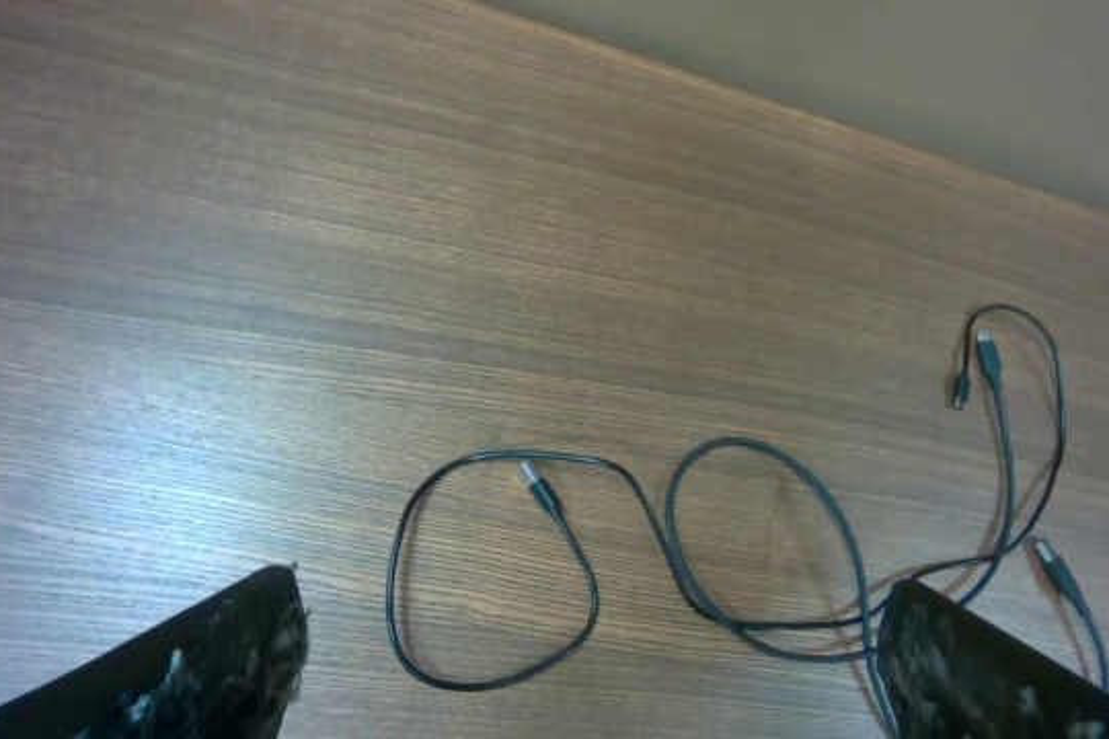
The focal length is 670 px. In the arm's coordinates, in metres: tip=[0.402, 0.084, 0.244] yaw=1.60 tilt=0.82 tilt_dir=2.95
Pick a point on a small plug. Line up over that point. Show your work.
Small plug: pixel (539, 483)
Spot straight below the gripper: (482, 604)
Gap right in the image ≈ 0.026 m
Gap up in the image ≈ 0.061 m
Image right, in the arm's axes = (cos(yaw), sin(yaw)) = (cos(1.60), sin(1.60)) = (-0.029, 1.000)
Image up, in the arm's axes = (-sin(yaw), cos(yaw)) = (-1.000, -0.029)
Move = gap right * image right + gap up * image up = 0.026 * (-0.029, 1.000) + 0.061 * (-1.000, -0.029) = (-0.062, 0.024) m
New position = tip + move = (0.402, 0.084) + (-0.062, 0.024) = (0.340, 0.108) m
Distance to move = sqrt((-0.062)^2 + 0.024^2) = 0.066 m
Lined up before moving (within 0.02 m)? 0.066 >= 0.02, so no
